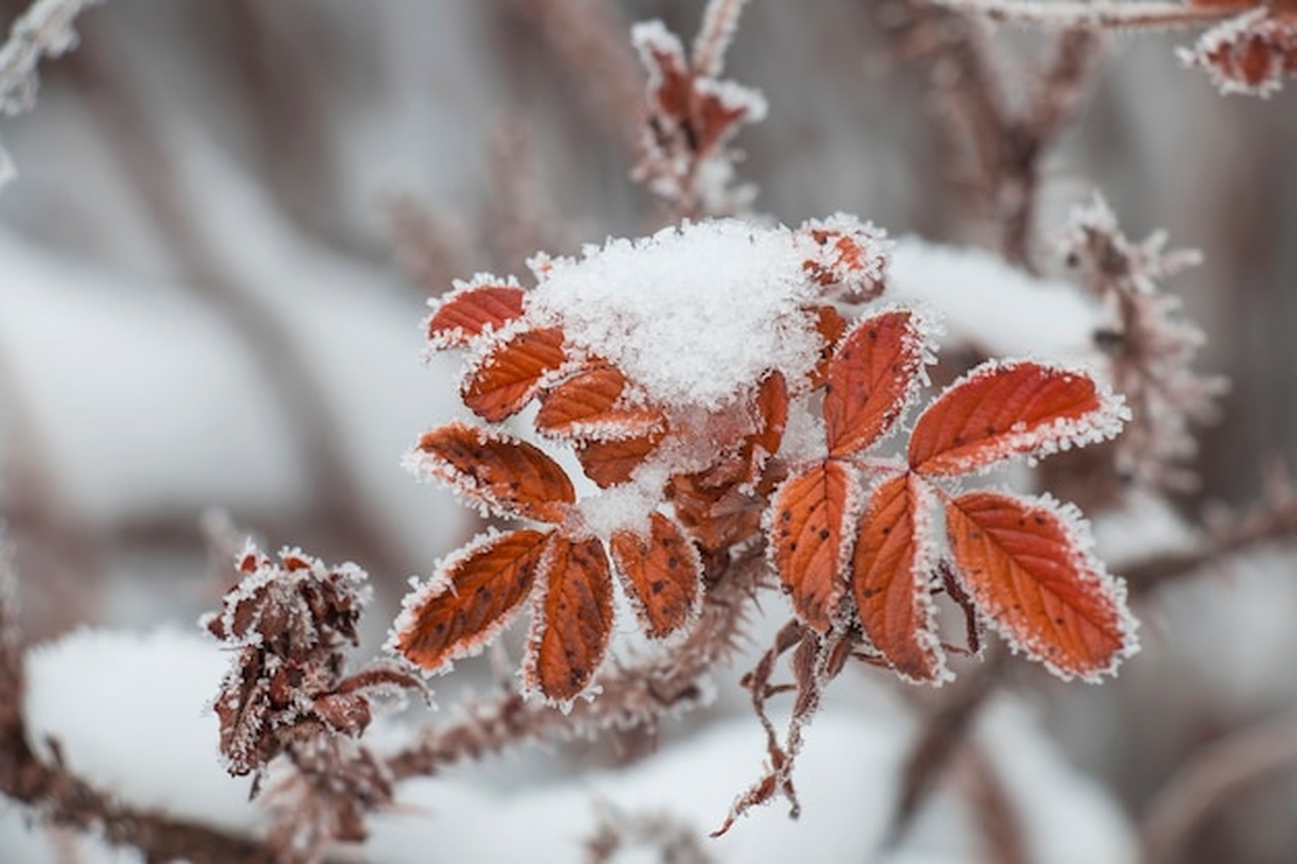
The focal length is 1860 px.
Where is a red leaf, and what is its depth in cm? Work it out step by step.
Pixel: (1010, 417)
Edge pixels: (910, 440), (1119, 400)
Size in pixels = sqrt((1119 - 910)**2 + (440 - 400)**2) = 213 px
Physical size ~ 3.3 cm
Depth = focal length * physical size / size in pixels = 1860 * 3.3 / 213 = 28.8 cm
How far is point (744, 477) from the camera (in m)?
0.289
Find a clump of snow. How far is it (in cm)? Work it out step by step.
Pixel: (686, 309)
Edge pixels: (529, 299), (806, 315)
Size in pixels = sqrt((806 - 529)**2 + (315 - 299)**2) = 277 px
Physical size ~ 4.4 cm
Depth = focal length * physical size / size in pixels = 1860 * 4.4 / 277 = 29.5 cm
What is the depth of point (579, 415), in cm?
28.6
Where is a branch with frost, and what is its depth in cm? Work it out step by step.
Pixel: (616, 688)
Edge pixels: (392, 775), (765, 577)
Size in pixels = sqrt((765 - 392)**2 + (775 - 577)**2) = 422 px
Physical size ~ 7.8 cm
Depth = focal length * physical size / size in pixels = 1860 * 7.8 / 422 = 34.4 cm
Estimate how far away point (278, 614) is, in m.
0.298
